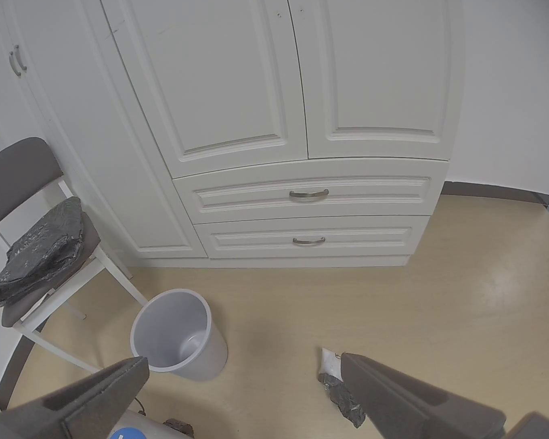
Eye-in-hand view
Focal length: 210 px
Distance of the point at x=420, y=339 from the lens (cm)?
Seen from the camera, the point at x=420, y=339 lies at a depth of 54.4cm.
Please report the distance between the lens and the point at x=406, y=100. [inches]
The range from the camera to the point at x=406, y=100 is 16.9in.
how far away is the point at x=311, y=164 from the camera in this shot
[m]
The point at x=311, y=164 appears at a camera distance of 0.549m.
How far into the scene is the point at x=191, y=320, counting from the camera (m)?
The range from the camera to the point at x=191, y=320 is 0.576m.
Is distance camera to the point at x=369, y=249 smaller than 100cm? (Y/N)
Y
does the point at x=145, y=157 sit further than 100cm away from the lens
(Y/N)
N
